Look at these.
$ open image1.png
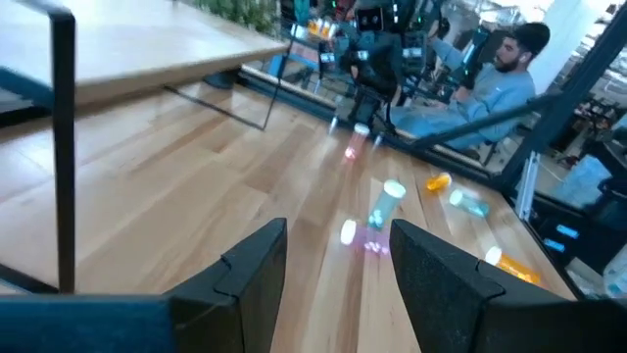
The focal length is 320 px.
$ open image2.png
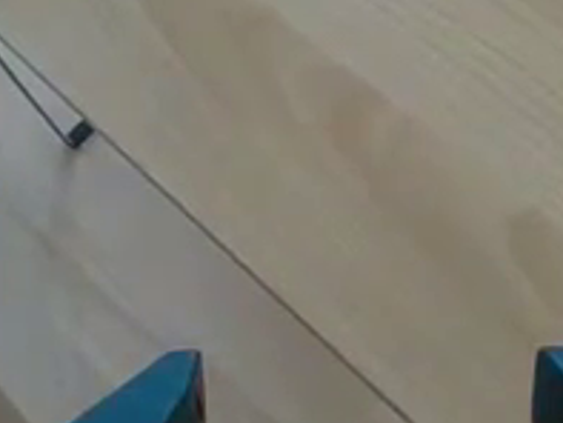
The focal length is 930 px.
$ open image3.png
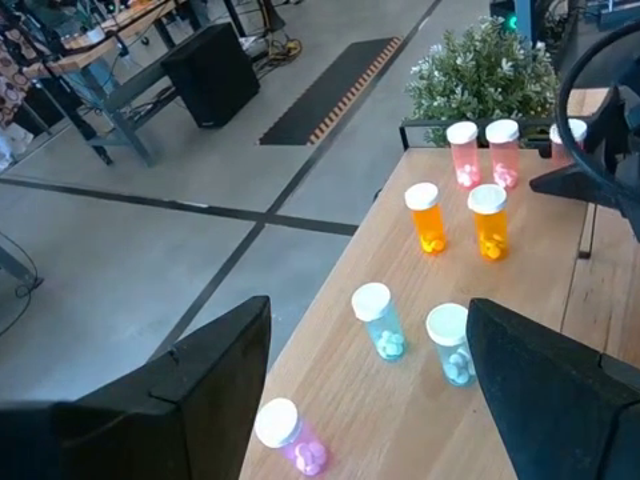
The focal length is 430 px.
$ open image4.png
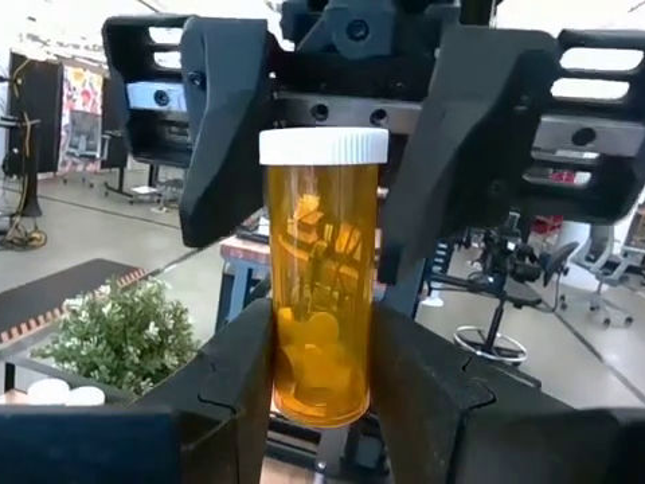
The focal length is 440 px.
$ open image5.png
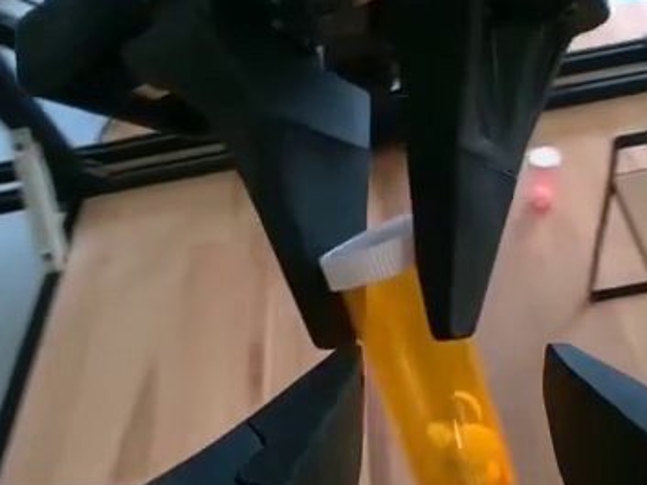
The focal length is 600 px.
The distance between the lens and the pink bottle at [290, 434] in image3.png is 240 mm.
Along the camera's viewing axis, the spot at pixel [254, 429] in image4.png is 66 mm out.
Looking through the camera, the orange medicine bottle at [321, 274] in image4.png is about 88 mm away.
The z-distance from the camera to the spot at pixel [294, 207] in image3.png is 2248 mm.
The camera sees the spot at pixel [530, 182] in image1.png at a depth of 661 mm.
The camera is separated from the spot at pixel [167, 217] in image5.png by 690 mm.
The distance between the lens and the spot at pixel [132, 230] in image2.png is 511 mm.
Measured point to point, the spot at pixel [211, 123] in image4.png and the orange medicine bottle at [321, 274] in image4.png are 69 mm apart.
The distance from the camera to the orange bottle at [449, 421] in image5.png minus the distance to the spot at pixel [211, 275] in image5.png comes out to -496 mm.
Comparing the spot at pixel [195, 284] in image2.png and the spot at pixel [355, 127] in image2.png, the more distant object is the spot at pixel [195, 284] in image2.png.
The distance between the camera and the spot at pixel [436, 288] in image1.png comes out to 77 mm.
